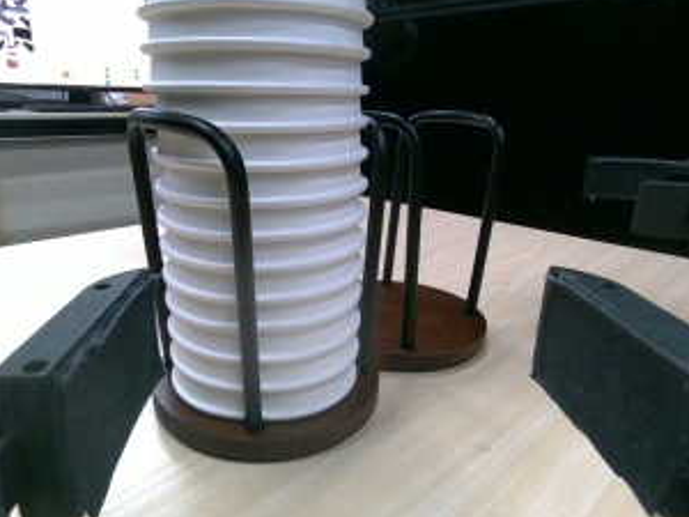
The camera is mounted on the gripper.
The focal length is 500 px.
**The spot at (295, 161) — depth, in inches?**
Roughly 6.7 inches from the viewpoint.

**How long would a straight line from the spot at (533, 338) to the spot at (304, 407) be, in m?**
Around 0.172 meters, point to point.

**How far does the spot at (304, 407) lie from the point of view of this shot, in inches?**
It's about 8.0 inches away.

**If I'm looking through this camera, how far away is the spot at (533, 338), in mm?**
Close to 313 millimeters.

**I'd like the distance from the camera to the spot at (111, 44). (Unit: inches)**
I'd say 64.6 inches.

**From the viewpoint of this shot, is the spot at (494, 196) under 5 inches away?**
No

